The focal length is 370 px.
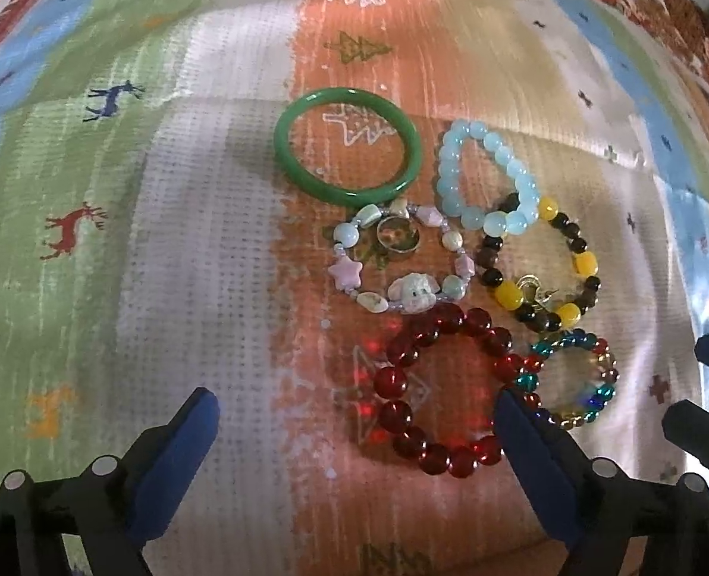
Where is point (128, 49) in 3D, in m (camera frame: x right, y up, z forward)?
(-0.143, 0.152, 0.162)

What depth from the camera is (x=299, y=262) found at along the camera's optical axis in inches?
5.87

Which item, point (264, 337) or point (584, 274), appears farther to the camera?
point (584, 274)

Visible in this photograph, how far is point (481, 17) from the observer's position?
0.24m

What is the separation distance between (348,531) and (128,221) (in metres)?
0.16

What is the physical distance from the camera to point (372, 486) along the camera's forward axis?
0.13 metres

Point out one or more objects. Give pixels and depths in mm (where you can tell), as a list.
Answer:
- red beads [442,390]: 147 mm
- striped cloth [124,235]: 134 mm
- green bangle [348,147]

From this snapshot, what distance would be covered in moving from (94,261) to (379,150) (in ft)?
0.48

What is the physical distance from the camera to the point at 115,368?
0.12 m

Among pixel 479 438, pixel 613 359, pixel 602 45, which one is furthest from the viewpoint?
pixel 602 45

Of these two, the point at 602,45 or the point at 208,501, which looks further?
the point at 602,45

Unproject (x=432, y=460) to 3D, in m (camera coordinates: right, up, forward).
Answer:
(0.031, -0.069, 0.132)

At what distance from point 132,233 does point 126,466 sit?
0.11m

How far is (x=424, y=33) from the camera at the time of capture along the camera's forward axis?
215 millimetres

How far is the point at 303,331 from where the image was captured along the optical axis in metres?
0.14

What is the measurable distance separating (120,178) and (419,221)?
144mm

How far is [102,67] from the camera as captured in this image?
0.509ft

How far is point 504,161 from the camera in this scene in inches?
7.38
